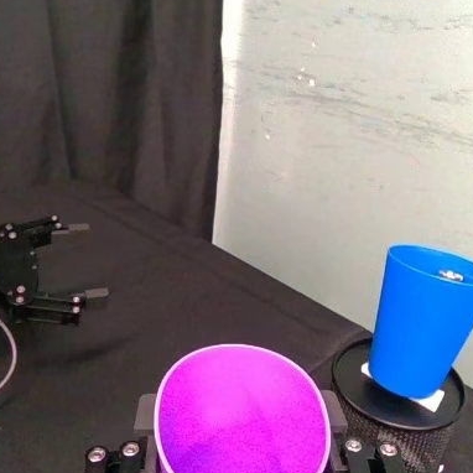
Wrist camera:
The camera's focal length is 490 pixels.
What's the real length of the blue cup located at (437, 292), longest dimension (cm)? Digits only. -> 9.3
Next: the blue cup located at (437, 292) or the purple cup located at (242, 416), which is closer to the camera? -> purple cup
